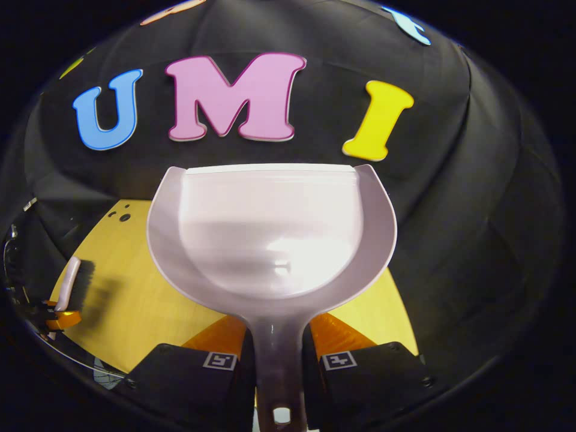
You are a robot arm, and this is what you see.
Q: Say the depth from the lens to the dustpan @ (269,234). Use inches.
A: Around 6.3 inches.
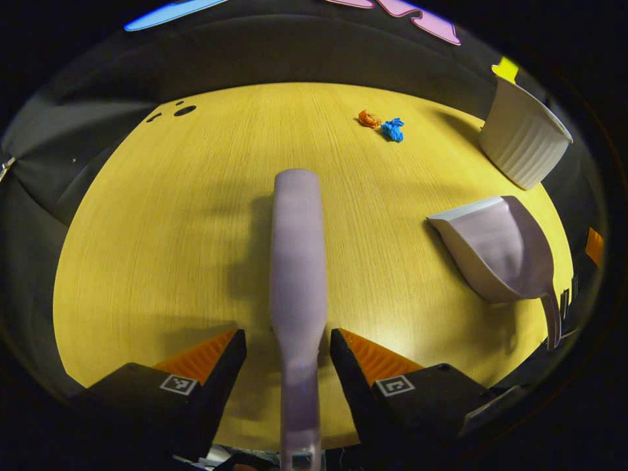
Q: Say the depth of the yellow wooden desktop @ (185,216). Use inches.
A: Around 7.9 inches.
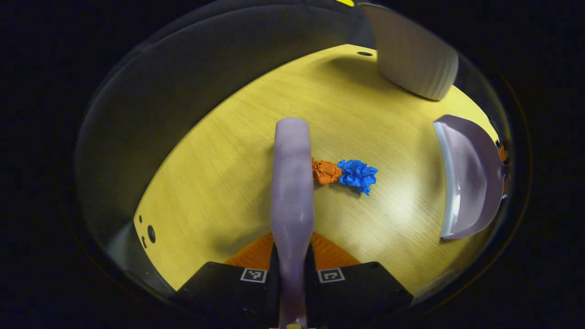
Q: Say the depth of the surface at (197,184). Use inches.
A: Around 8.2 inches.
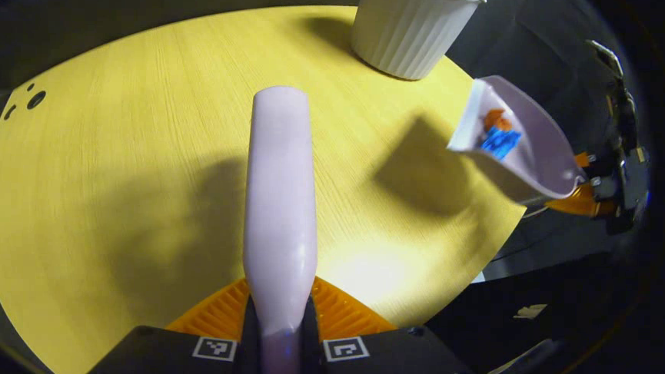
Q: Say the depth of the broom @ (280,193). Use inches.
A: Around 4.3 inches.
